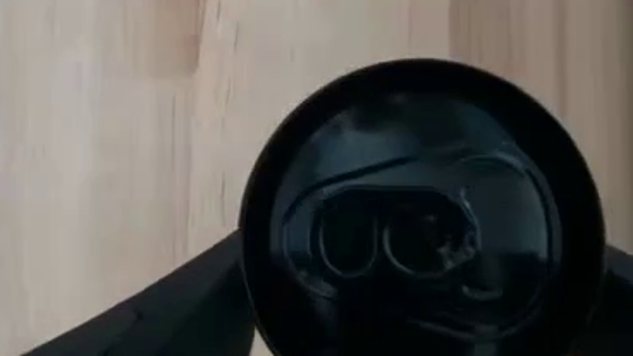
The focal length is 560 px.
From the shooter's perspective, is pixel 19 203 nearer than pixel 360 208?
No

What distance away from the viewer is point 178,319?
0.231 ft

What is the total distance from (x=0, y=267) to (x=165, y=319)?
0.205 meters

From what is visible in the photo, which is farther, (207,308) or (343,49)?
(343,49)

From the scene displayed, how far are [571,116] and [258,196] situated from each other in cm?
19.2

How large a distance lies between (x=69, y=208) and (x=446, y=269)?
199mm

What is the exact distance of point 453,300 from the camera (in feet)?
0.278

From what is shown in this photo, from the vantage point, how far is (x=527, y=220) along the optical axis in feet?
0.278

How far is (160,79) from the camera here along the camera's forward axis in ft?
0.802

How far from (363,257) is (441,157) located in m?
0.020

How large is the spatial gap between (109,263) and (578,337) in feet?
0.660

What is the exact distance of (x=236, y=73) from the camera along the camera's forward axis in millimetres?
243

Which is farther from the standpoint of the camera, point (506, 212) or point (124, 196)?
point (124, 196)

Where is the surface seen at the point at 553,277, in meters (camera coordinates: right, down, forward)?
(0.037, 0.015, 0.084)

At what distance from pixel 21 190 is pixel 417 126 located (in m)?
0.210

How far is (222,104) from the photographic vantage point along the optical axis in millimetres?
242

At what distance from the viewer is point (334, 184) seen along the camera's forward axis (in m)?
0.089

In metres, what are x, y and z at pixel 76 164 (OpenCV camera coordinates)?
(-0.101, -0.006, 0.243)

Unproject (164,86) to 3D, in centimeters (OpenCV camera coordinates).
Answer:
(-6.5, -4.0, 24.4)

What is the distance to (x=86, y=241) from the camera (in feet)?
0.788

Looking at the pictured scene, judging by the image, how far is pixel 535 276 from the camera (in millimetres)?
84
